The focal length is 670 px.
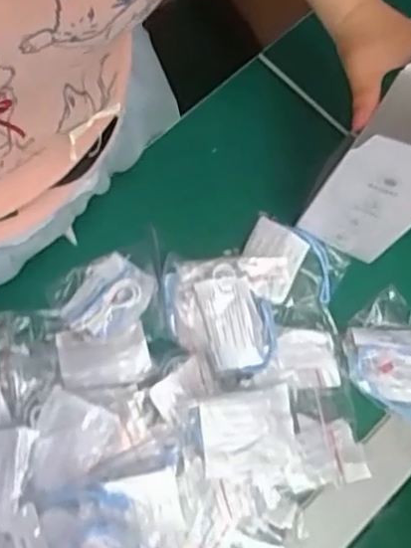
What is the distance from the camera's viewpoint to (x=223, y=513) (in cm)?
48.2

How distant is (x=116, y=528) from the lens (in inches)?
18.17

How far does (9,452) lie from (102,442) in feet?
0.22

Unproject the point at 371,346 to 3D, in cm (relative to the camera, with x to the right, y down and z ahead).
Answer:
(13.0, 5.7, 54.8)

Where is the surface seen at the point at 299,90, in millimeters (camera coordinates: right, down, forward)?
(85, -168, 614)

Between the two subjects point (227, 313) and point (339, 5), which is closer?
point (339, 5)

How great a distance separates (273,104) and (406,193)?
203 mm

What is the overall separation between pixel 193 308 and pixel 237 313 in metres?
0.04

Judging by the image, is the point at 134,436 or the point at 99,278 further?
the point at 99,278

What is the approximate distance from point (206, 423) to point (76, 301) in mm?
147

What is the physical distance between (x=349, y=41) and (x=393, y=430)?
29.9 cm

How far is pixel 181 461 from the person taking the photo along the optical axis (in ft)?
1.60

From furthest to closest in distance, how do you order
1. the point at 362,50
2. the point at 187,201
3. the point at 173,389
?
1. the point at 187,201
2. the point at 173,389
3. the point at 362,50

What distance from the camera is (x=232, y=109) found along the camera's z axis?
62.2 centimetres

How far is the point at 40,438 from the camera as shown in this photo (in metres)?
0.49

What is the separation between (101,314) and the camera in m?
0.53

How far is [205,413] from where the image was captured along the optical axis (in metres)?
0.48

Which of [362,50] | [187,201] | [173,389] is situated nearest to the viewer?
[362,50]

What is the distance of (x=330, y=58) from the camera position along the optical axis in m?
0.61

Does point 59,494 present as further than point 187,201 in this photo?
No

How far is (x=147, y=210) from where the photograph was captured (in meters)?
0.59

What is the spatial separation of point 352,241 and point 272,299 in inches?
3.12

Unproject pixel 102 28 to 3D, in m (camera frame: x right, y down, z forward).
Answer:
(-0.040, -0.096, 0.256)
